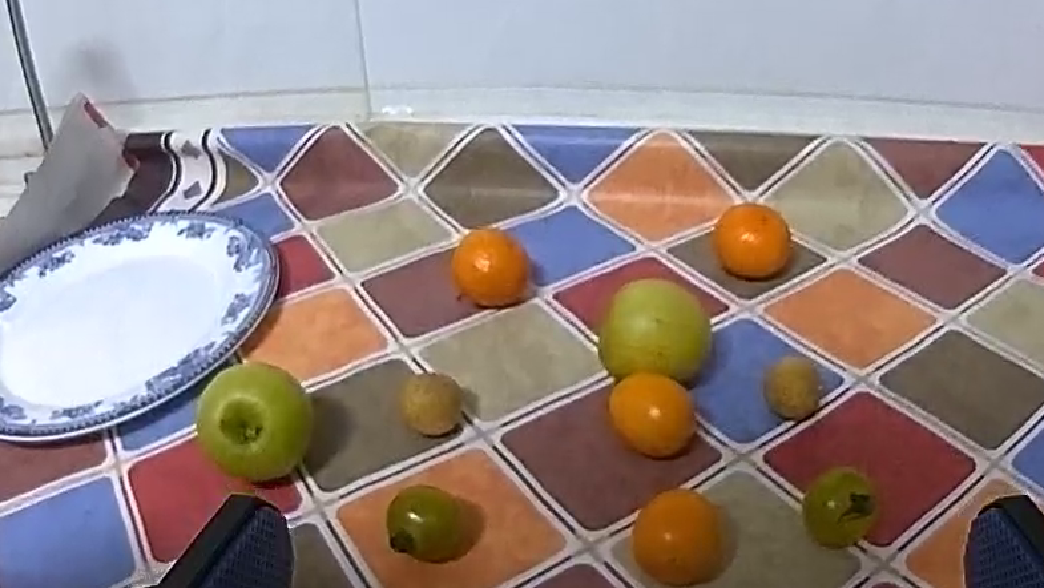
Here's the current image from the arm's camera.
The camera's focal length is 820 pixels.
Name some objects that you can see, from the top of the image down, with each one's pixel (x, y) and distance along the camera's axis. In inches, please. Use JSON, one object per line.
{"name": "orange fruit", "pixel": [750, 240], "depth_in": 17.1}
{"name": "orange fruit", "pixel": [490, 268], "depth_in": 16.1}
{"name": "green apple", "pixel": [658, 326], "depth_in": 13.6}
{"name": "small brown fruit", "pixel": [791, 385], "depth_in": 13.6}
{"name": "small brown fruit", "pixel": [430, 403], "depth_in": 13.2}
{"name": "orange fruit", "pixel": [652, 414], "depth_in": 12.7}
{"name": "green apple", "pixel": [256, 422], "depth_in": 11.7}
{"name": "green tomato", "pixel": [841, 506], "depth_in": 11.1}
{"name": "green tomato", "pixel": [423, 523], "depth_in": 10.9}
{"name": "orange fruit", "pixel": [677, 540], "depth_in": 10.7}

